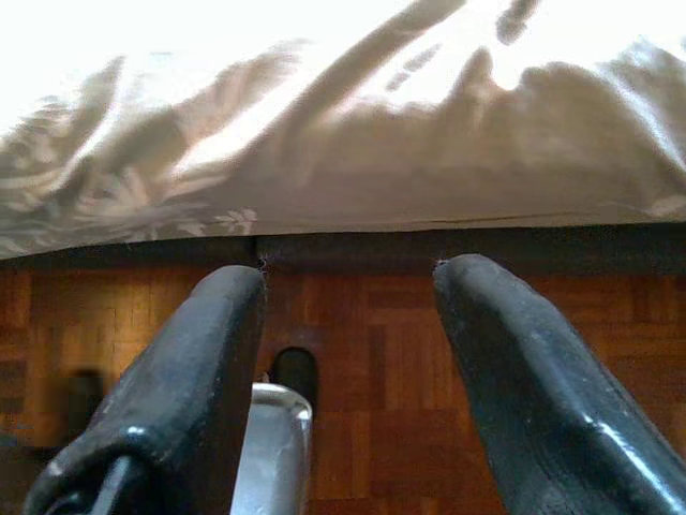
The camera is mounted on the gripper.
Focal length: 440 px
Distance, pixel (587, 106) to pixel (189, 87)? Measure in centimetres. 25.1 centimetres
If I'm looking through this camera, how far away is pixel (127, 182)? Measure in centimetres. 30.3 centimetres
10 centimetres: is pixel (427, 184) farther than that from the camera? yes
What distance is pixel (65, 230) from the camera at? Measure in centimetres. 34.1 centimetres
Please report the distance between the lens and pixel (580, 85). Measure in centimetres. 26.3 centimetres
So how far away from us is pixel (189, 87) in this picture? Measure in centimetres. 26.3 centimetres
